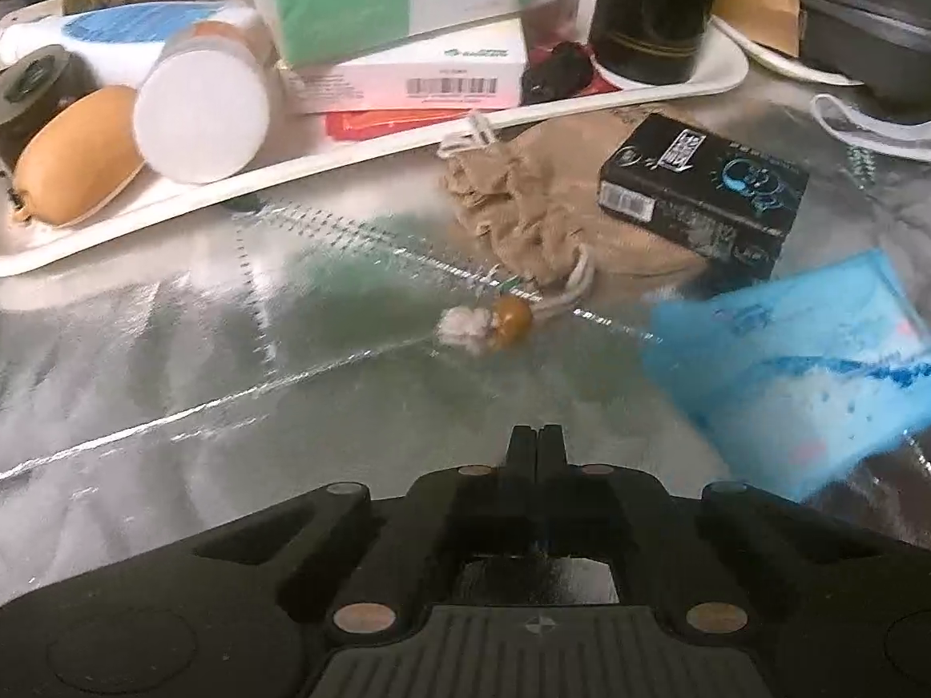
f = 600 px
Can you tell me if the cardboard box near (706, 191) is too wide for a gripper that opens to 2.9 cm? yes
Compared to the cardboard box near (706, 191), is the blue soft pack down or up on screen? down
